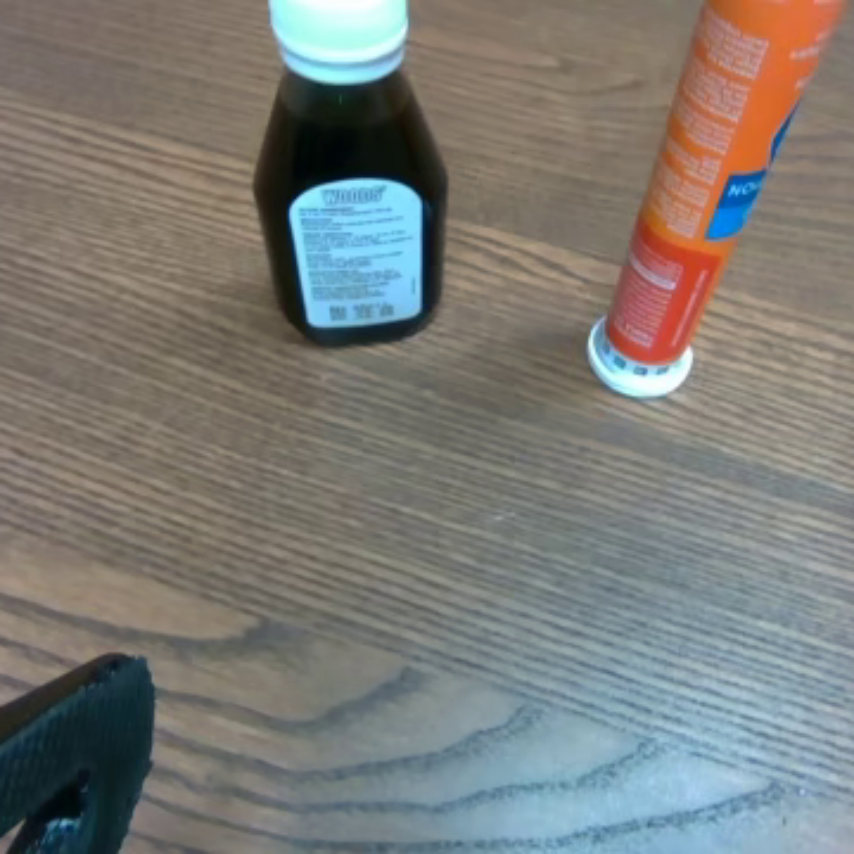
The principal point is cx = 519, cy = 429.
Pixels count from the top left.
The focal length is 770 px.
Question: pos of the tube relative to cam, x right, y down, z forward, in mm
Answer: (48, -78, 153)

